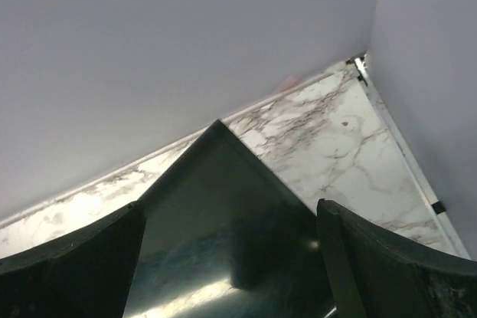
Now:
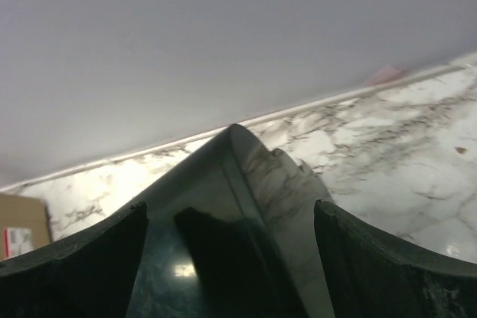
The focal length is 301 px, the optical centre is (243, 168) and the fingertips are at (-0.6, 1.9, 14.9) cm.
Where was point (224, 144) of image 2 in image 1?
[215, 136]
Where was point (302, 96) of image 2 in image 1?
[233, 107]
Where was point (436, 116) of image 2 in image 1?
[325, 105]
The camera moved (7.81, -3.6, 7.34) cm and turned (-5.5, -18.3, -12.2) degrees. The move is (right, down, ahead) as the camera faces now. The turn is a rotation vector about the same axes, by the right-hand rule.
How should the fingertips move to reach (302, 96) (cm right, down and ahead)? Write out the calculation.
Match in image 1: (233, 107)
Lens distortion: small
Corrected for the turn = (233, 107) rotated by (5.5, 18.3, 12.2) degrees = (350, 82)
Disparity in x = 350 − 302 = 48 px
Pixels from centre = 350 − 243 = 107 px
Depth = (focal length × move right − pixels from centre × move ahead) ÷ disparity = (301 × 7.81 − 107 × 7.34) ÷ 48 = (2350.81 − 785.38) ÷ 48 = 1565.43 ÷ 48 = 32.6 cm
Right of the camera = (x − centre x) × depth ÷ focal length = (302 − 243) × 32.6 ÷ 301 = 6.4 cm
Down from the camera = (y − centre y) × depth ÷ focal length = (96 − 168) × 32.6 ÷ 301 = -7.8 cm
From the fingertips = (right, down, depth) − fingertips = (6.4, -7.8, 32.6) − (-0.6, 1.9, 14.9) = (7.0, -9.7, 17.7) cm
Between the fingers? no
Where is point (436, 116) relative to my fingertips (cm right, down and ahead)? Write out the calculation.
Match in image 1: (325, 105)
Lens distortion: small, but there's too little parallax to triangulate reliably
Depth by eye ≈ 27.0 cm
Right of the camera ≈ 17.6 cm
Down from the camera ≈ -4.8 cm
From the fingertips = (right, down, depth) − fingertips = (17.6, -4.8, 27.0) − (-0.6, 1.9, 14.9) = (18.2, -6.7, 12.1) cm
Between the fingers? no
